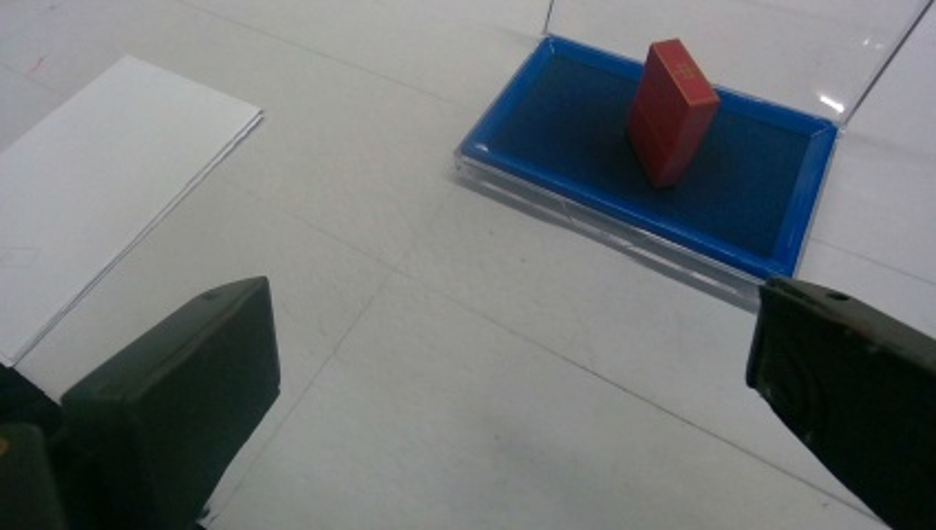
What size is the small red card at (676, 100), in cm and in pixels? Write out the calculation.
Physical size: about 4.6 cm
Endpoints: (652, 183), (690, 56)
Size in pixels = sqrt((690 - 652)^2 + (183 - 56)^2) = 133 px
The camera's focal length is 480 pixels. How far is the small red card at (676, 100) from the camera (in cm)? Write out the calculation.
Depth = focal length * physical size / size in pixels = 480 * 4.6 / 133 = 16.6 cm
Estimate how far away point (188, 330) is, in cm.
6.9
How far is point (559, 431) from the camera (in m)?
0.16
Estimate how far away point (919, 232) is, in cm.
18.8
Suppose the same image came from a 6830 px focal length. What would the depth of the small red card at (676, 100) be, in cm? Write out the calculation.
Depth = focal length * physical size / size in pixels = 6830 * 4.6 / 133 = 236.2 cm
